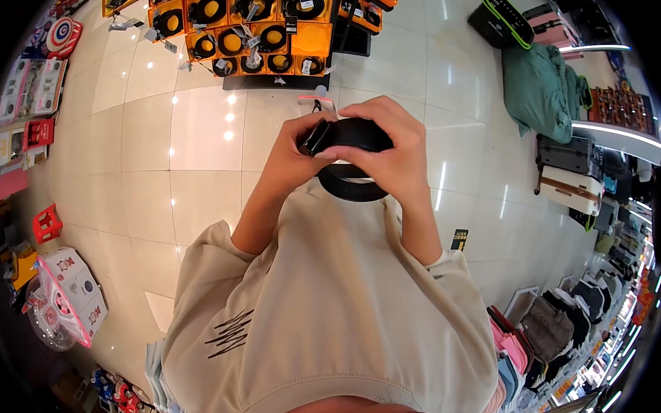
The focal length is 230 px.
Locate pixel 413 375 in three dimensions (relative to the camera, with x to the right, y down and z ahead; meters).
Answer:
(0.083, 0.163, 0.163)

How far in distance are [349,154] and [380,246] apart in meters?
0.198

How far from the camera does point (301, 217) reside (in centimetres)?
41.1

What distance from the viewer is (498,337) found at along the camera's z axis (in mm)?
1092

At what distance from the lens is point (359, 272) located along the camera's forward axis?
0.959 feet

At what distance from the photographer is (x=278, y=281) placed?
9.72 inches

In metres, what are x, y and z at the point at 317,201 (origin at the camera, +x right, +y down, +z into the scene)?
(-0.026, -0.010, 0.460)

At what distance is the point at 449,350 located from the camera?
0.197m

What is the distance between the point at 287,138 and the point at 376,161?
4.18 inches

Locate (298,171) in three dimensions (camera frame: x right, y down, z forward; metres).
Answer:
(-0.038, -0.043, 0.269)

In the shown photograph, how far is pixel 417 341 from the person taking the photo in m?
0.202

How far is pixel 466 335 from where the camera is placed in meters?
0.223

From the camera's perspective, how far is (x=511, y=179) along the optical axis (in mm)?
1595

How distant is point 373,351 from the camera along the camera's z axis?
185 millimetres
